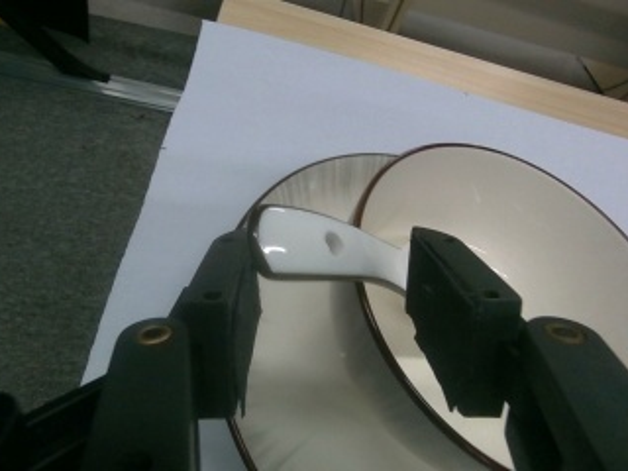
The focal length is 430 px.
Prompt: What's the camera depth reading for the glossy white ceramic spoon seen at (318, 258)?
Response: 9.8 cm

Prompt: Work out whether pixel (462, 104) or pixel (318, 450) is the more distant one.
Response: pixel (462, 104)

Prompt: Estimate the true distance between pixel (57, 436) and the glossy white ceramic spoon seen at (318, 258).
Response: 5.9 cm

Prompt: Tell me the distance between the camera and pixel (409, 356).
Response: 18.6 cm

Prompt: pixel (10, 124) further from lens than pixel (57, 436)
Response: yes

Prompt: Say the depth of pixel (226, 411).
Response: 7.4 cm

Prompt: What's the range from the camera to pixel (605, 403)?
Response: 5.6 cm

Prompt: How far would I have to move to get from pixel (605, 403) to pixel (226, 411) in a straight line?
Response: 5.6 cm

